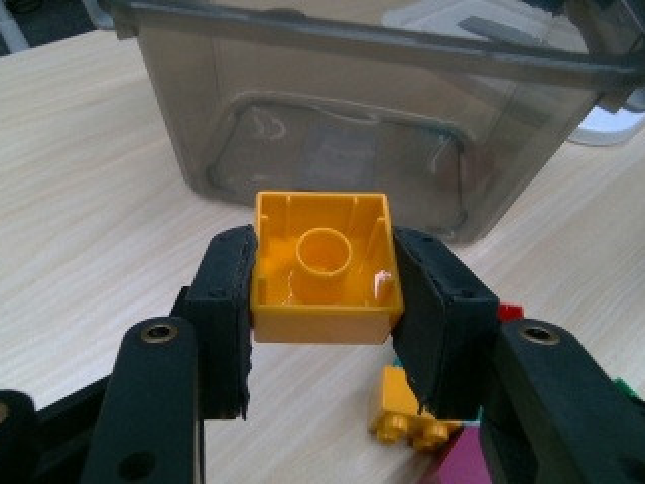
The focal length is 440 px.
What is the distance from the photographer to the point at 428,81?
0.181 metres

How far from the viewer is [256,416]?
19.9 cm

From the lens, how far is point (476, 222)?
0.256 m

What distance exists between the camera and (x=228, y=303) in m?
0.073

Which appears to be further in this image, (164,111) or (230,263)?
(164,111)

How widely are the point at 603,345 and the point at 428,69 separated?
0.174m

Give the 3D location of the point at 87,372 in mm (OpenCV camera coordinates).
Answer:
(-114, 63, 202)

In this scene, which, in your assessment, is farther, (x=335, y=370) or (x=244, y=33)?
(x=335, y=370)

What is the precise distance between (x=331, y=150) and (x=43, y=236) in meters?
0.179

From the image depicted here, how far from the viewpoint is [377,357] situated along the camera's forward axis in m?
0.223

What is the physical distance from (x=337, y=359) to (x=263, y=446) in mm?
55

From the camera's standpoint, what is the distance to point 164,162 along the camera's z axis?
29.8cm

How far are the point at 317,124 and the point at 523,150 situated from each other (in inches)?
3.75

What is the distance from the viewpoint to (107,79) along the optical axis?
1.164ft

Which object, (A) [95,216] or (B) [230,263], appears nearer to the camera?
(B) [230,263]

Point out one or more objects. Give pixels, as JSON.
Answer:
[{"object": "square orange plastic building brick", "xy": [323, 267]}]

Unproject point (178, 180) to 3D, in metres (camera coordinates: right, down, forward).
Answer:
(-0.097, -0.041, 0.288)

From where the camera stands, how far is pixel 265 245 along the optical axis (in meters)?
0.112
